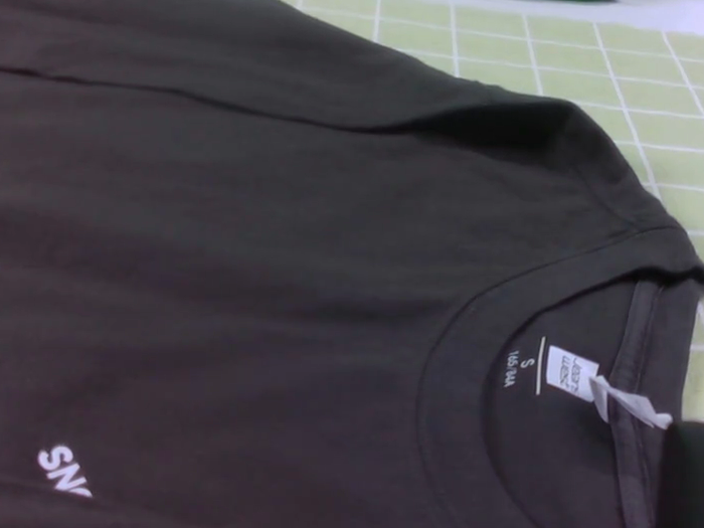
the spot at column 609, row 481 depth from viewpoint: 296 mm
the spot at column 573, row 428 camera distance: 313 mm
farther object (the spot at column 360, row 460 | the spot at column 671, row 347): The spot at column 671, row 347
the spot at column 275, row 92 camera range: 482 mm
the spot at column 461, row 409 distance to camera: 319 mm
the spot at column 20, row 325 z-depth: 339 mm
